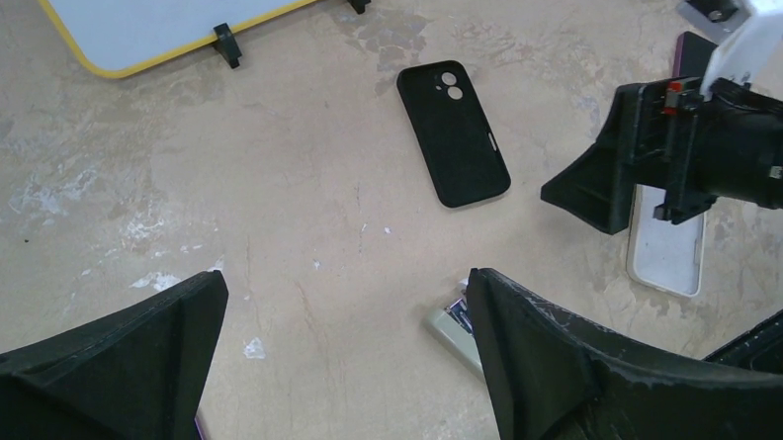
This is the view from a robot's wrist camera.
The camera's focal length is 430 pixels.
sideways alignment to the black case at [467, 167]: right by 4.1 inches
gripper advance to level with the black case at [467, 167]: 9.0 inches
